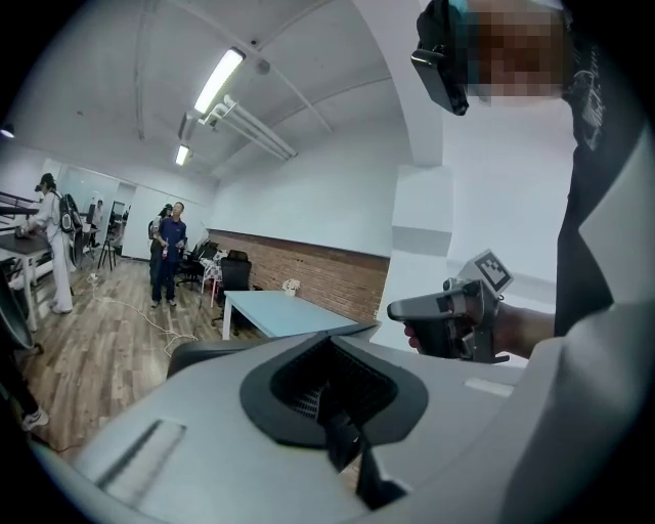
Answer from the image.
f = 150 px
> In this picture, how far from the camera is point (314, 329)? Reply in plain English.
About 1.14 meters from the camera.
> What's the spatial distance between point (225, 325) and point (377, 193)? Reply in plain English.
About 2.04 meters.
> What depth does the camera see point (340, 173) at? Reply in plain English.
Around 1.66 meters.
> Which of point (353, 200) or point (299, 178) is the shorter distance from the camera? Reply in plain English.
Point (353, 200) is closer.
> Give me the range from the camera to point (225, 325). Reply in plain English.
The camera is 1.37 meters from point (225, 325).
